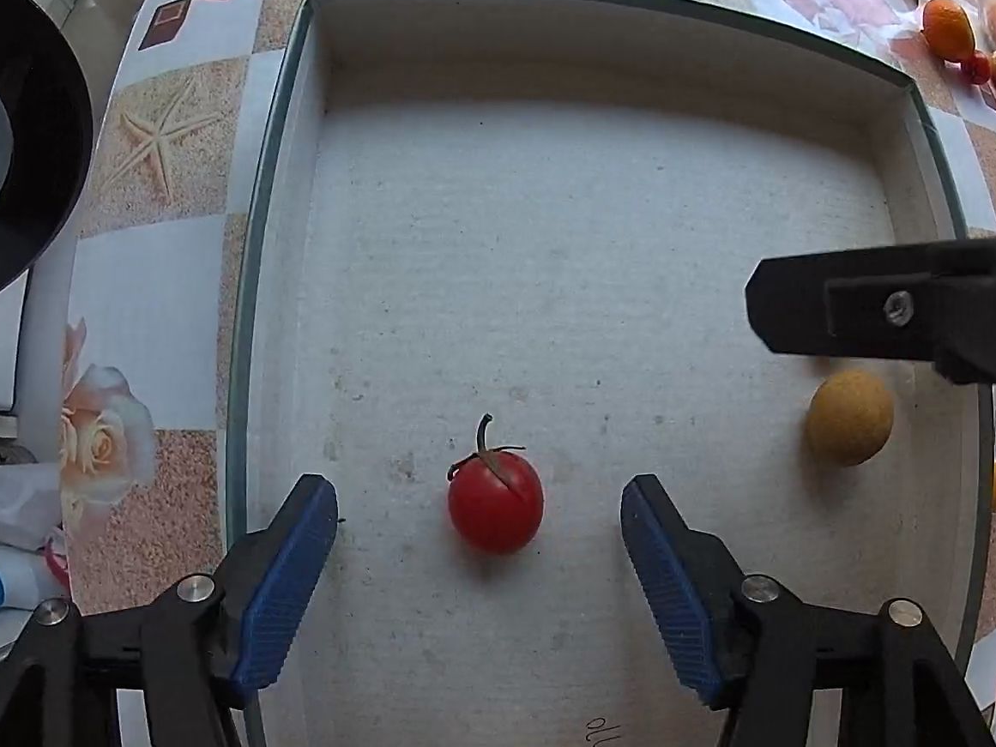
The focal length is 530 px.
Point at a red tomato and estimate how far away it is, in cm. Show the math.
Location: (494, 488)
Opposite edges: (453, 522), (528, 461)
Size in the image = sqrt((528 - 453)**2 + (522 - 461)**2) = 97 px
True size ~ 2.2 cm
Distance from the camera = focal length * true size / size in the image = 530 * 2.2 / 97 = 12.0 cm
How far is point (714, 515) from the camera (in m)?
0.129
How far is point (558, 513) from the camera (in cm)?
12.8
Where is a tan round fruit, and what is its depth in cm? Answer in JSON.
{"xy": [851, 407], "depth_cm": 11.3}
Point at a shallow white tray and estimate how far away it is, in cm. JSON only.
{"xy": [522, 198], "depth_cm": 14.2}
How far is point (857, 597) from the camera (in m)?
0.126
